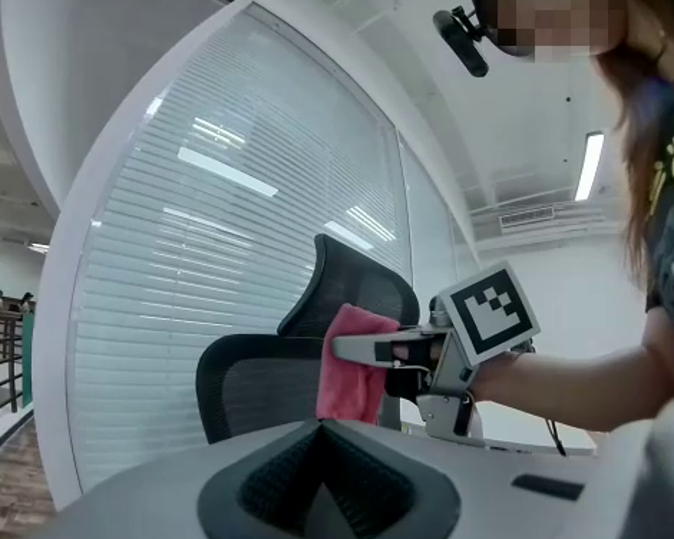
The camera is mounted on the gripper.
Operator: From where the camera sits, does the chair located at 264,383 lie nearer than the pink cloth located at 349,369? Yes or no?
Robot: no
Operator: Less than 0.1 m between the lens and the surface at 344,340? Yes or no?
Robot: no
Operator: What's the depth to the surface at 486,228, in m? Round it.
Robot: 3.54 m
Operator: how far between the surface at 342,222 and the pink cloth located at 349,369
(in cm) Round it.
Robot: 56 cm
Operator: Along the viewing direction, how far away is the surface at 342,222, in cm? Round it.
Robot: 71 cm
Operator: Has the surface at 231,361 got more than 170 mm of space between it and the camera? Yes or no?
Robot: yes
